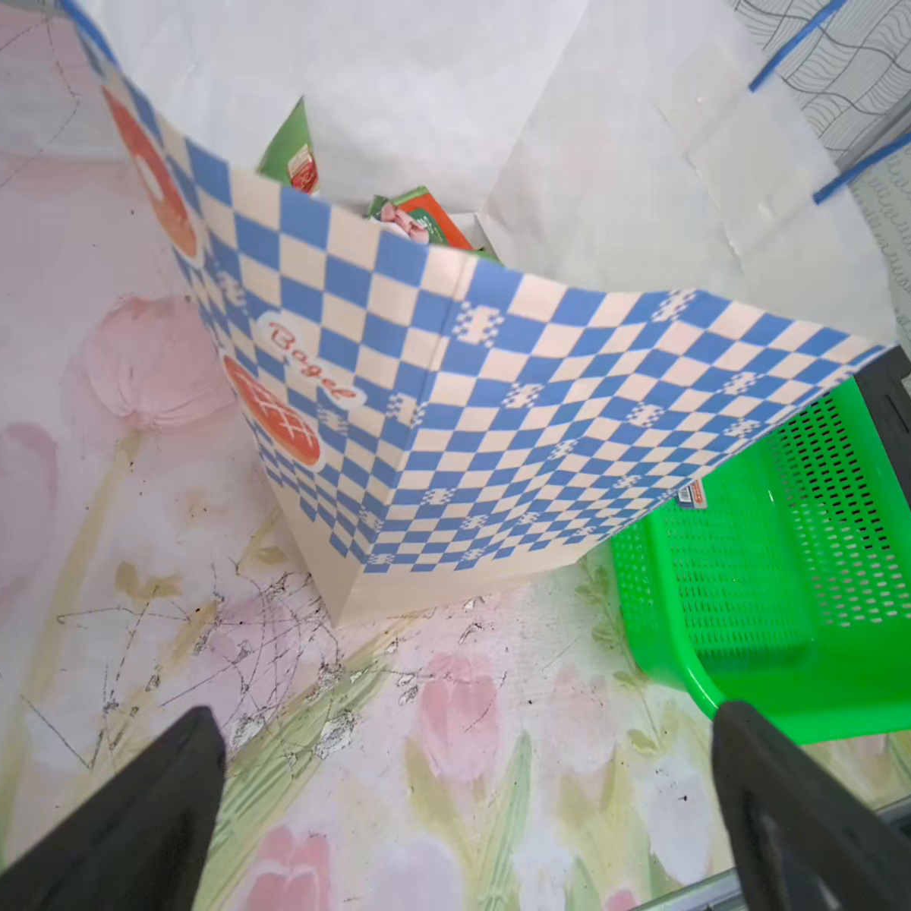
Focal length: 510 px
Query: Does the hand have to go higher or lower in its camera image to point at the bag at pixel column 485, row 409?
Result: Up.
Query: How much farther forward along the tool axis is the bag than the fingertips?
Result: 8.6 cm.
Query: How far left/right must the TCP travel to sit in line with the bag?
Result: Right: 0.5 cm.
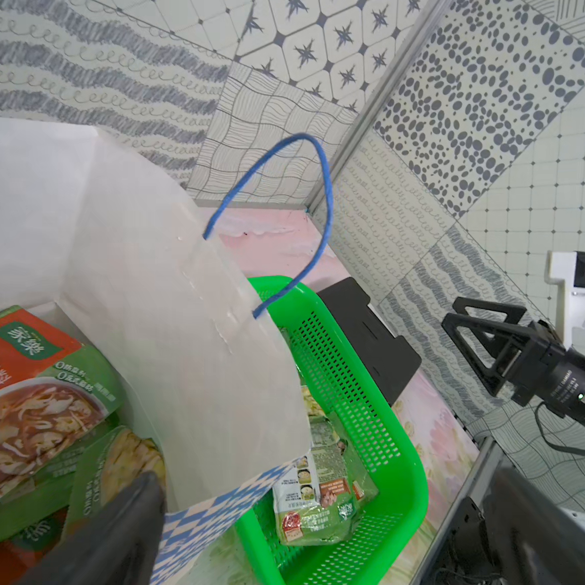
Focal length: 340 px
Query: Does the hand have to go higher or lower in its camera image to point at the basket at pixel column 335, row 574?
Result: Down.
Query: How much farther forward along the tool axis is the basket than the fingertips?
Result: 13.6 cm.
Query: How far left/right must the TCP travel to sit in line with the basket?
Result: Right: 0.9 cm.
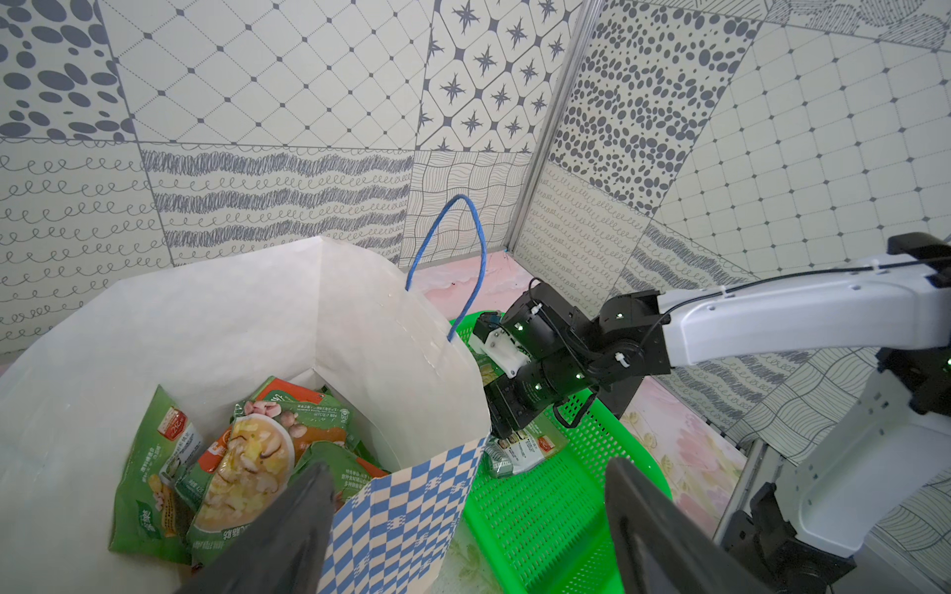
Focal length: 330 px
Query: How much farther forward along the tool axis is the bag at pixel column 305, row 310 than the fingertips?
Result: 27.2 cm.
Query: How far left/right must the TCP travel to sit in line with the bag at pixel column 305, row 310?
Result: Left: 19.0 cm.
